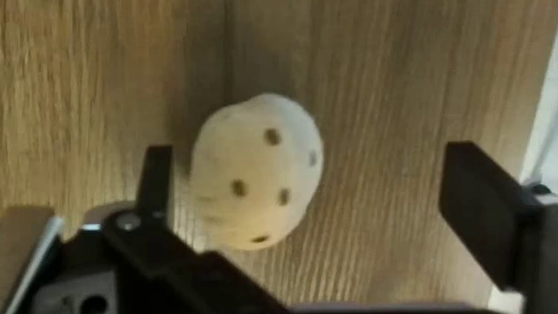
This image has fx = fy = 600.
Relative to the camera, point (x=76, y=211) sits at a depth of 205 millimeters.
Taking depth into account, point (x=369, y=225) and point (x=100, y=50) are 136 millimeters apart.
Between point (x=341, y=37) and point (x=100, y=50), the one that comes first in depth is point (x=100, y=50).
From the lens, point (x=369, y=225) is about 259 millimeters away.
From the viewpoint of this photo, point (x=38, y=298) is 102 millimeters away.
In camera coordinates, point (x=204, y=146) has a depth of 196 millimeters.
